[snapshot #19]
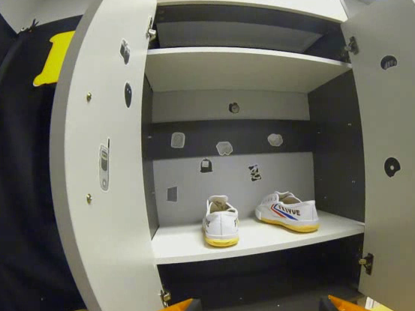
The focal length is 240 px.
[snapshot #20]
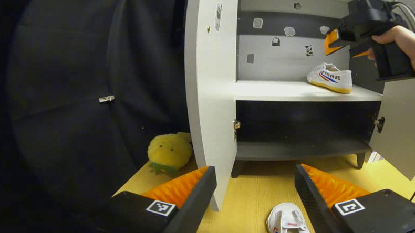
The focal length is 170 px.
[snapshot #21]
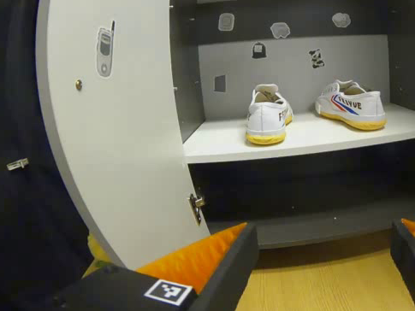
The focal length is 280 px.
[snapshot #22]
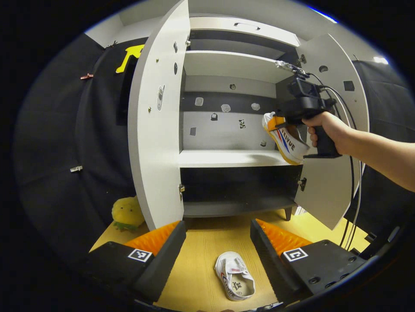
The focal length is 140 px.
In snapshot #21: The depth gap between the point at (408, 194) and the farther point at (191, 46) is 11.4 centimetres.
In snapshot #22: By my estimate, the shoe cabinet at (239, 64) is 45.7 centimetres from the camera.
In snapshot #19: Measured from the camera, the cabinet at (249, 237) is 46.2 centimetres away.
